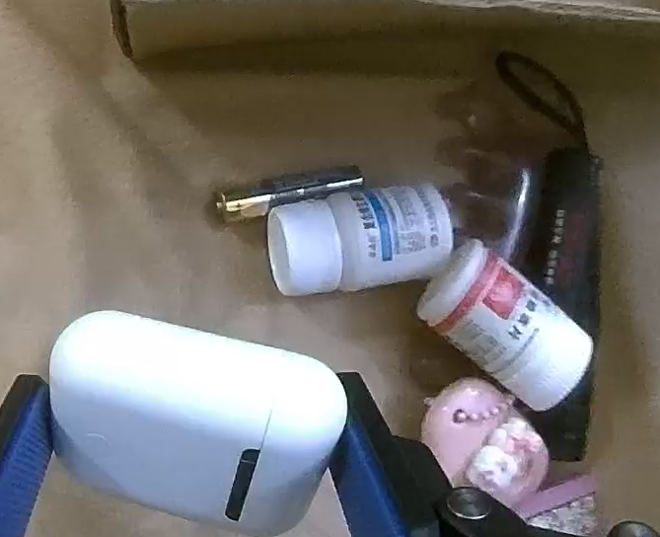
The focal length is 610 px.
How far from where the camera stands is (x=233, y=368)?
99 mm

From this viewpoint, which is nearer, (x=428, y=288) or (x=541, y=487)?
(x=428, y=288)

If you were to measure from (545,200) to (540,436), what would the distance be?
0.243 ft

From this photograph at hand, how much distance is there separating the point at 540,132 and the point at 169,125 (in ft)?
0.409

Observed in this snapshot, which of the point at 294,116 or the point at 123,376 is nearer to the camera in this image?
the point at 123,376

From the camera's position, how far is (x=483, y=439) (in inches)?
6.36

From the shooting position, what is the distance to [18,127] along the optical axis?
0.148 meters

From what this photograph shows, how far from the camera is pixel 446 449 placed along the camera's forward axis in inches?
6.40

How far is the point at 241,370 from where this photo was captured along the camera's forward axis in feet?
0.324

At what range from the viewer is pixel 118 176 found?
156mm

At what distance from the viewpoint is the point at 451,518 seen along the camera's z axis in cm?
8.1

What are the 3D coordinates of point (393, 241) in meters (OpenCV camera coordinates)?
(0.017, -0.007, 0.159)

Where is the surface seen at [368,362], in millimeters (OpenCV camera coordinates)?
(12, 27, 177)

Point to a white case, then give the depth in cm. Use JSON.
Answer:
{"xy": [194, 434], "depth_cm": 9.7}

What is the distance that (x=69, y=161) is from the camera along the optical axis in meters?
0.152

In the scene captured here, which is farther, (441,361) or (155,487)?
(441,361)

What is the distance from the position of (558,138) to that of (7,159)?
17.9cm

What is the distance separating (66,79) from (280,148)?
64 mm
